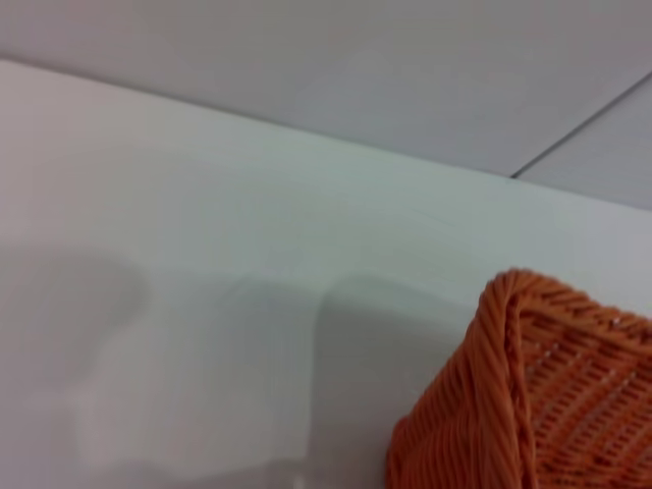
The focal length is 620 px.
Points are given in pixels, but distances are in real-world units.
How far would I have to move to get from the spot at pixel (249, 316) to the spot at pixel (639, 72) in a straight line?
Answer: 22.5 cm
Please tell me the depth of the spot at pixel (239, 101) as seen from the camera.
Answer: 32.1 cm
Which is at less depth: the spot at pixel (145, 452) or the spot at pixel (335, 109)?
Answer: The spot at pixel (145, 452)
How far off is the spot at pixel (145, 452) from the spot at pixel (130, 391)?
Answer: 2.4 cm
